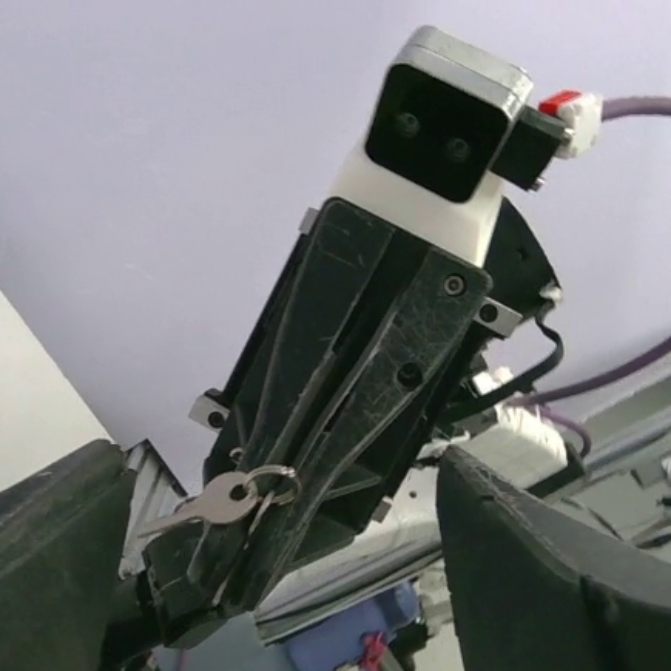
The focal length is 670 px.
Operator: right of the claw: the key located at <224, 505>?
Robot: No.
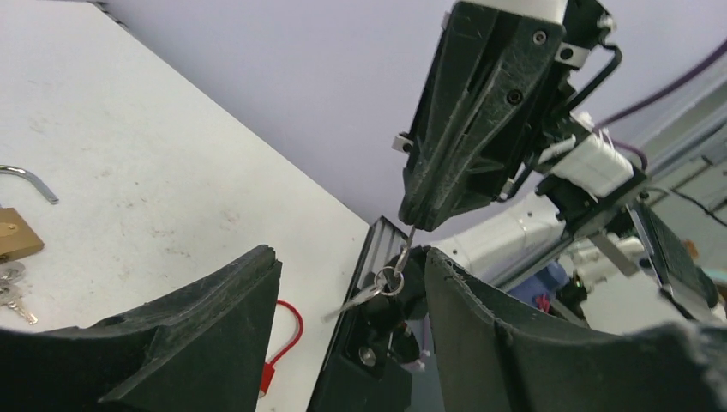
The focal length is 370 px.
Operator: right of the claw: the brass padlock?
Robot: No.
